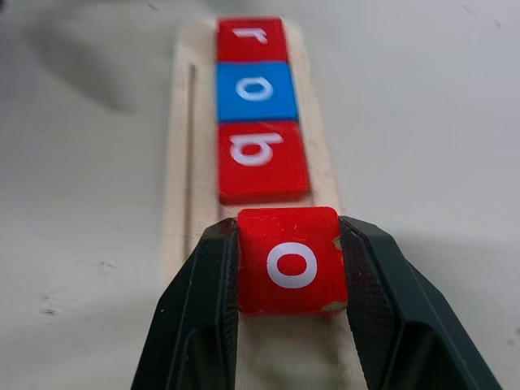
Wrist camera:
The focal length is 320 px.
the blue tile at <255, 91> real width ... 30 mm
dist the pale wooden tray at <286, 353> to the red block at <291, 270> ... 24 mm
